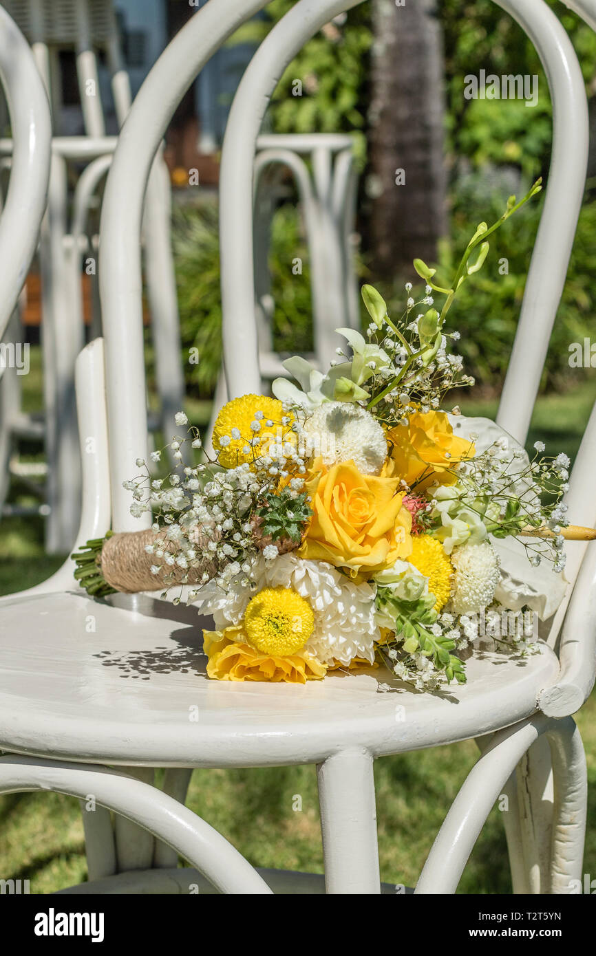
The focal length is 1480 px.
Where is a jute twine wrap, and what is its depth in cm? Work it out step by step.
Pixel: (140, 561)
Endpoints: (100, 560), (213, 563)
Apparent size = √((213 - 100)² + (563 - 560)²) = 113 px
Real size ≈ 8.7 cm
Distance from the camera = focal length · real size / apparent size = 1480 · 8.7 / 113 = 113.9 cm
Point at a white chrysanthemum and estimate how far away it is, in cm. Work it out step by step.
Pixel: (321, 593)
Endpoints: (208, 584), (376, 624)
Apparent size = √((376 - 208)² + (624 - 584)²) = 173 px
Real size ≈ 11.7 cm
Distance from the camera = focal length · real size / apparent size = 1480 · 11.7 / 173 = 100.1 cm
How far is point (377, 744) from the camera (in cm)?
94.6
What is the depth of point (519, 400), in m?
1.23
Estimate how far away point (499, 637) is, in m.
1.09
